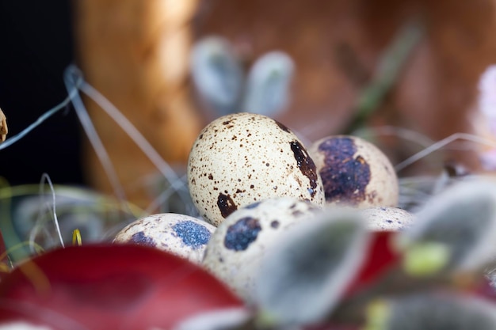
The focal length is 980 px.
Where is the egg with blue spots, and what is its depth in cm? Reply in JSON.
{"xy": [251, 240], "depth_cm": 18.1}
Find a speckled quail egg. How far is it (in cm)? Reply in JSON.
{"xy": [248, 166], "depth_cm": 21.4}
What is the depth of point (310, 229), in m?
0.151
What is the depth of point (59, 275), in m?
0.163
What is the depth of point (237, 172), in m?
0.213
